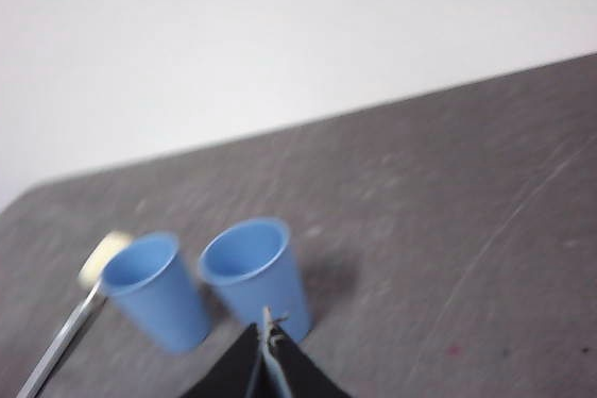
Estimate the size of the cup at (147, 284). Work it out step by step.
True size ≈ 12.1 cm
Endpoints: (131, 243), (175, 353)
Size in the image = √((175 − 131)² + (353 − 243)²) = 118 px
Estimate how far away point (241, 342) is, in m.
0.11
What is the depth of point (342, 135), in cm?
74.3
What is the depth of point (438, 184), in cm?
56.1
